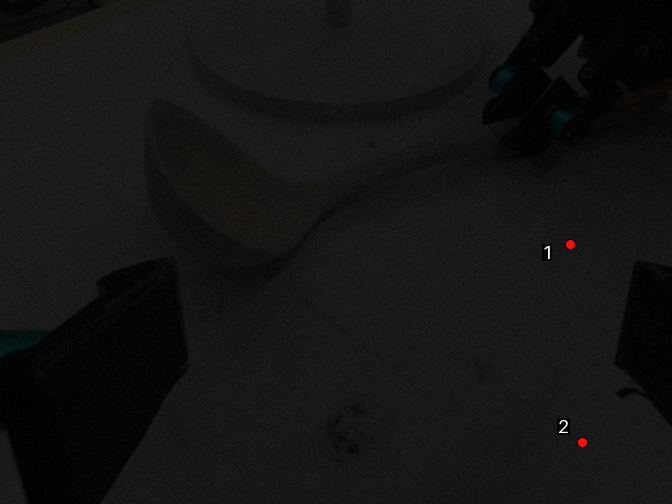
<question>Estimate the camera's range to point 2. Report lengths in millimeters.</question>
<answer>It's about 153 millimeters away.</answer>
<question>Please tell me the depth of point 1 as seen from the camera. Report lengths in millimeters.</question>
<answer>Close to 207 millimeters.</answer>
